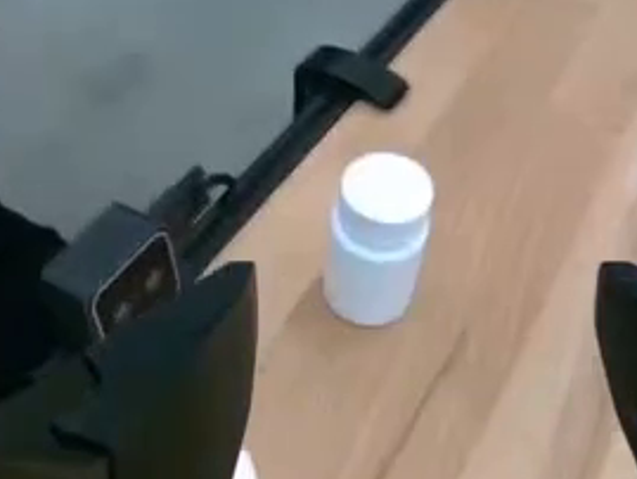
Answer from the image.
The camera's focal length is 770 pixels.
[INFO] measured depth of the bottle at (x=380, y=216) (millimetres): 282
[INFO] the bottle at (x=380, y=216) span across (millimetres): 35
